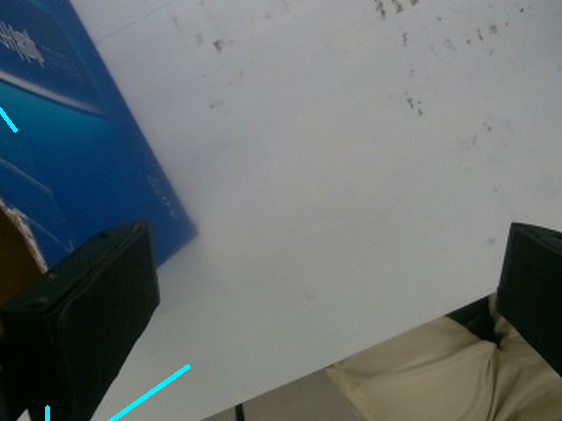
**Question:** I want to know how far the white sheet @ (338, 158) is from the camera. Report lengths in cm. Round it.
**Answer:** That's 28 cm.

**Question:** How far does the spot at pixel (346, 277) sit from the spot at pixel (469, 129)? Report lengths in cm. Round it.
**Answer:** roughly 14 cm

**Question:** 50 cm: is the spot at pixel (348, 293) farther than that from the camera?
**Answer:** no

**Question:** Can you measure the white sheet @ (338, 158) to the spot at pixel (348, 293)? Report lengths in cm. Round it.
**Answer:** I'd say 10 cm.

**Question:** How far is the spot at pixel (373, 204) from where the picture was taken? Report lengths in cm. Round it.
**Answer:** Close to 28 cm.

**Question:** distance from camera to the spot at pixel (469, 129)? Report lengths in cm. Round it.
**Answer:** 28 cm.

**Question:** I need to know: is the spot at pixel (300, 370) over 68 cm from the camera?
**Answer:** no

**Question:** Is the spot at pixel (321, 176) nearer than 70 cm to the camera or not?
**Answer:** yes

